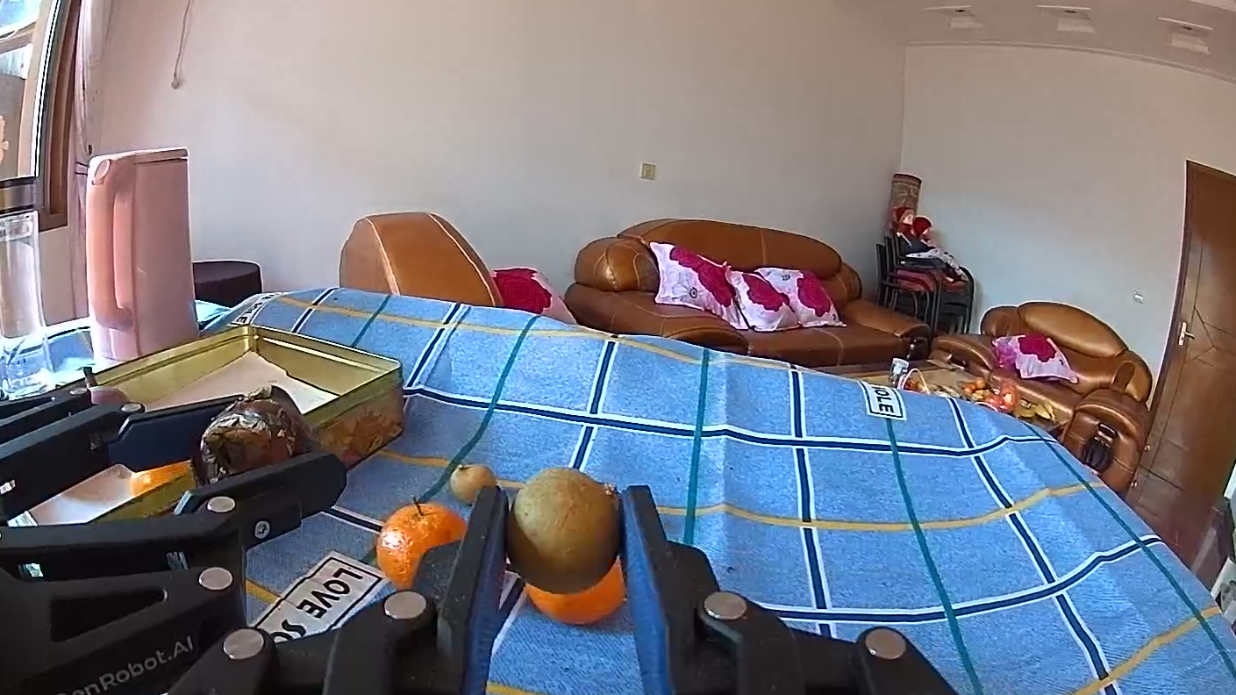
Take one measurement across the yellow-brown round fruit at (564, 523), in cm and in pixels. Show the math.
Actual size ≈ 2.7 cm
Edge pixels: (556, 593), (571, 470)
Size in the image = √((571 - 556)² + (593 - 470)²) = 124 px
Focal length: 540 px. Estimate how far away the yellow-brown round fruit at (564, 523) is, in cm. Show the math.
Distance from the camera = focal length × actual size / size in the image = 540 × 2.7 / 124 = 11.8 cm
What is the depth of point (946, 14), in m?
2.531
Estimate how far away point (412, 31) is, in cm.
218.0
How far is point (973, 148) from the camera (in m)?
2.990
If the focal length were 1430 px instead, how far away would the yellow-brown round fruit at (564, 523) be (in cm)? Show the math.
Distance from the camera = focal length × actual size / size in the image = 1430 × 2.7 / 124 = 31.1 cm
